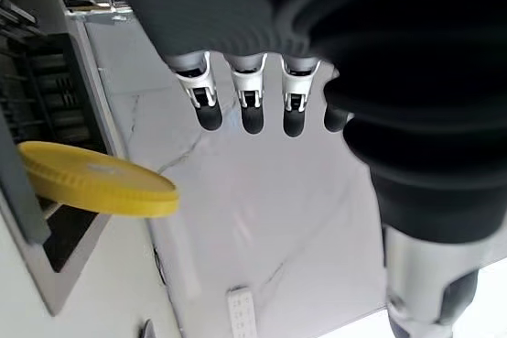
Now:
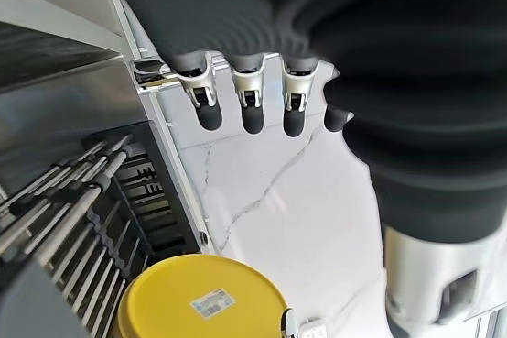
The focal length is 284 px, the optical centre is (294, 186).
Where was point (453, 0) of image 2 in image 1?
on the gripper
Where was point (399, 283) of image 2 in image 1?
on the gripper
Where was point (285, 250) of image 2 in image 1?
[211, 208]
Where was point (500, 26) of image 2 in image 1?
on the gripper
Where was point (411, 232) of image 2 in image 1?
on the gripper
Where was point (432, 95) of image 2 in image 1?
on the gripper
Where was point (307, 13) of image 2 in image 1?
on the gripper
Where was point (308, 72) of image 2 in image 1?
on the gripper
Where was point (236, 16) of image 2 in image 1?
on the gripper
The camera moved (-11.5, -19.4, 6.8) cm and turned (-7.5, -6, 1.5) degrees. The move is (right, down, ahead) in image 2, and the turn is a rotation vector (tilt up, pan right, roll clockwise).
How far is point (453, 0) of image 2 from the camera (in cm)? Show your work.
Match in image 1: it moves with the camera, so can't triangulate
Estimated depth: about 4.2 cm
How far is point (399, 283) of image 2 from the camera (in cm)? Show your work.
Match in image 1: it moves with the camera, so can't triangulate
Estimated depth: about 8.0 cm
